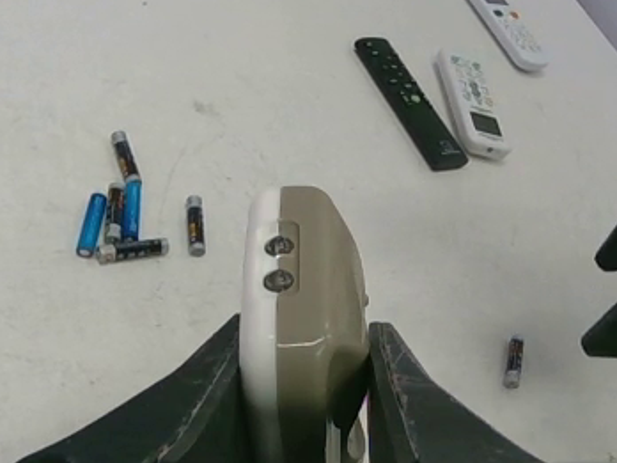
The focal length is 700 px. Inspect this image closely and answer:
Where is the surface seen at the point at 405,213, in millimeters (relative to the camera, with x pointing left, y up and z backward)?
(-76, 14, -544)

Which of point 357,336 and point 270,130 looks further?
point 270,130

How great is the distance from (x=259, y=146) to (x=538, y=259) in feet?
0.817

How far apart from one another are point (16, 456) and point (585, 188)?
0.551 metres

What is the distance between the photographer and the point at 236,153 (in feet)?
1.672

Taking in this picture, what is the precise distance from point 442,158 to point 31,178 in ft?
1.056

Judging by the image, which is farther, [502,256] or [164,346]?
[502,256]

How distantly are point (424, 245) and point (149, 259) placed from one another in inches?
8.35

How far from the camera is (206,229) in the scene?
45.8 centimetres

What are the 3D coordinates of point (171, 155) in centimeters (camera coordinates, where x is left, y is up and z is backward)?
(9.4, 5.2, -48.4)

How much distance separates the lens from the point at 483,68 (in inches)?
26.99

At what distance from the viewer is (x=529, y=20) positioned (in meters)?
0.841

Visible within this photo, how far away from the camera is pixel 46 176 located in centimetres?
43.3

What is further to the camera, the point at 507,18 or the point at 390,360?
the point at 507,18

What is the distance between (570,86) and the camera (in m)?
0.783

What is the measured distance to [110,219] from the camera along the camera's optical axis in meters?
0.424

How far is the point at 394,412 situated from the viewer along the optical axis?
93 mm
